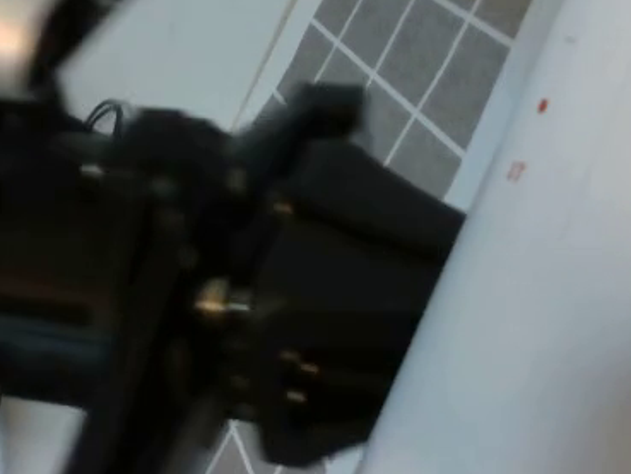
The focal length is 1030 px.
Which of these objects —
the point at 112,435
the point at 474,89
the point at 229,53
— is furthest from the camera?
the point at 229,53

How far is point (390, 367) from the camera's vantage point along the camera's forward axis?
188 mm

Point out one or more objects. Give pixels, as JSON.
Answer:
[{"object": "page", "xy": [621, 286]}]

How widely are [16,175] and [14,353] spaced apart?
0.109ft

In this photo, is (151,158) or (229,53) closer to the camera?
(151,158)

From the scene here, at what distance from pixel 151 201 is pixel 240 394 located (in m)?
0.04

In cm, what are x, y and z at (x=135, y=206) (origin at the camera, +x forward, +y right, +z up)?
(18.6, -3.2, 0.6)

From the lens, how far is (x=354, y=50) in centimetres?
47.1

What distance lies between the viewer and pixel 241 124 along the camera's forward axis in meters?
0.56

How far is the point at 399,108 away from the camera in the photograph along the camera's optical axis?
0.42 meters

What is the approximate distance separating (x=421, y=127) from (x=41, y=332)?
241 mm

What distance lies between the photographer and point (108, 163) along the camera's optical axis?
192 mm

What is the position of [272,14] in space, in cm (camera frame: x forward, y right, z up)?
(57.8, -2.4, 12.2)

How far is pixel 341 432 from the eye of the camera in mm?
193

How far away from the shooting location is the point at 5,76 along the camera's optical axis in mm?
169

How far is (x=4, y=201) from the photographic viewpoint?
0.19 m

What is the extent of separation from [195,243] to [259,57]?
1.325ft

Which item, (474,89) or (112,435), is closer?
(112,435)
